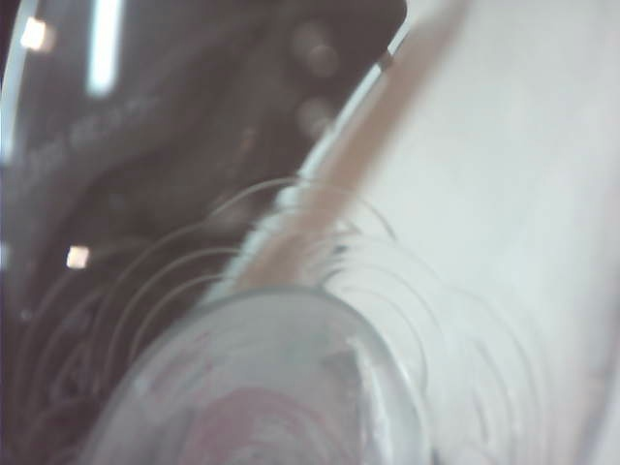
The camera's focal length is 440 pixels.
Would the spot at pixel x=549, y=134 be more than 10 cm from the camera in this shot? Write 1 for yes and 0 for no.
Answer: 1
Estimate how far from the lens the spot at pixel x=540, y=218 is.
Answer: That's 29.0 cm.
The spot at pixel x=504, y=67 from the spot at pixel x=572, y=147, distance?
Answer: I get 15.6 cm.
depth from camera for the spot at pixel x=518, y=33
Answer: Depth: 45.5 cm.
